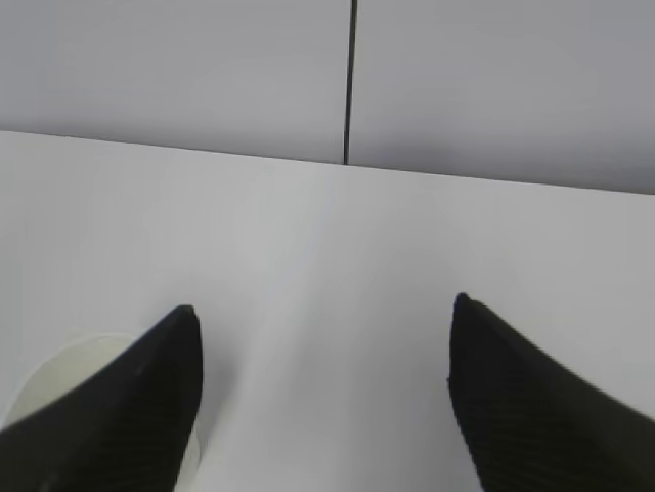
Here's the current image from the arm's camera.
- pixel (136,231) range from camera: 36.3 centimetres.
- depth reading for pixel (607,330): 32.0 centimetres.
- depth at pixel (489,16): 30.8 centimetres.
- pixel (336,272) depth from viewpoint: 34.4 centimetres.
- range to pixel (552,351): 31.2 centimetres.
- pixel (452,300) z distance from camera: 33.2 centimetres.
